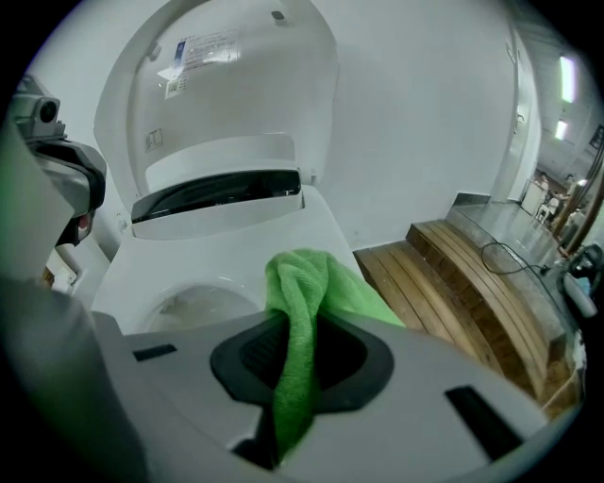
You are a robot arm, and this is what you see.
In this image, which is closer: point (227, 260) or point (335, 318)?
point (335, 318)

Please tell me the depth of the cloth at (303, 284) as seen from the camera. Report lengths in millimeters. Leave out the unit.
99

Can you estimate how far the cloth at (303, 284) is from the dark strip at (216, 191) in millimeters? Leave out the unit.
164

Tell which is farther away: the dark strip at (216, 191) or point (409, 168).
point (409, 168)

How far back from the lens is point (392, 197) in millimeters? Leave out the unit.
526

